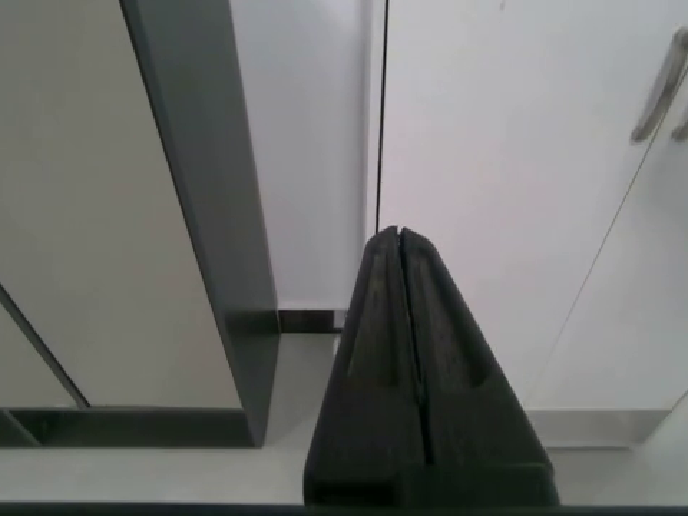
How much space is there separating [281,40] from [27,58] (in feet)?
1.17

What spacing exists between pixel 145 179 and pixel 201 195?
70 millimetres

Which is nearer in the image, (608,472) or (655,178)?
(655,178)

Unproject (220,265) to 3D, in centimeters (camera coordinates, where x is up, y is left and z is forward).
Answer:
(-1.1, 16.8, 64.2)

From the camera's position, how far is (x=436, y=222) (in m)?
0.54

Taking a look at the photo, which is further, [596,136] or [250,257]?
[250,257]

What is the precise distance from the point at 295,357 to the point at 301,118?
0.54 meters

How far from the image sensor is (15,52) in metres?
0.43

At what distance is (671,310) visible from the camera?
0.63 meters

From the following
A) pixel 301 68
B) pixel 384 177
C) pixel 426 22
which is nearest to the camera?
pixel 426 22

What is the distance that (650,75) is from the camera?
425 millimetres

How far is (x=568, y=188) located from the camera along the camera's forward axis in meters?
0.51

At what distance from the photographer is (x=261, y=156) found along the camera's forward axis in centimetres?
82.2

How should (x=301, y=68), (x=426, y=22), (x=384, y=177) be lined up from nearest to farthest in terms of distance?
(x=426, y=22) < (x=384, y=177) < (x=301, y=68)

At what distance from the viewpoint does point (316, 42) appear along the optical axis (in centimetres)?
69.6

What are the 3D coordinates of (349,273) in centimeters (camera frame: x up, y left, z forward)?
(-3.1, -1.1, 98.5)

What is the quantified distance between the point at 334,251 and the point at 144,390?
425 mm

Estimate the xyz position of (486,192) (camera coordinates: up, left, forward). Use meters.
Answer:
(0.072, -0.157, 0.512)

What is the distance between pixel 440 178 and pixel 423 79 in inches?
4.29

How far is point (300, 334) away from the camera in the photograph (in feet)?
3.63

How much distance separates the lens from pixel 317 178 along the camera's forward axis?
845 millimetres

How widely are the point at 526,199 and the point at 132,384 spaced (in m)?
0.66
